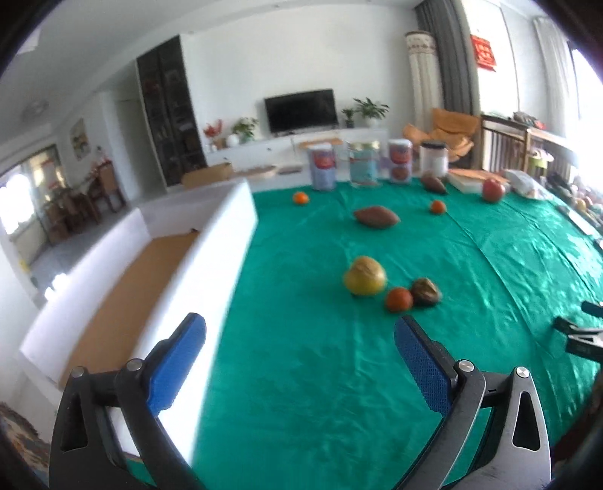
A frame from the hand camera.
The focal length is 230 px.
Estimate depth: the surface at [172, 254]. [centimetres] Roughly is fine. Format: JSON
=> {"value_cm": 42}
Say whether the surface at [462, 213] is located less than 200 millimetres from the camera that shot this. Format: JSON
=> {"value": false}
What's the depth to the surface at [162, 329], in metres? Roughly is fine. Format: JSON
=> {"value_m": 0.16}
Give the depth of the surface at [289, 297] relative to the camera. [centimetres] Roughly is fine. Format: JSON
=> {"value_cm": 29}
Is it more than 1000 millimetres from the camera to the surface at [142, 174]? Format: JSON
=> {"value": true}
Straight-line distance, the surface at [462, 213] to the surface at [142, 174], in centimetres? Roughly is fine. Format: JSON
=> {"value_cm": 468}
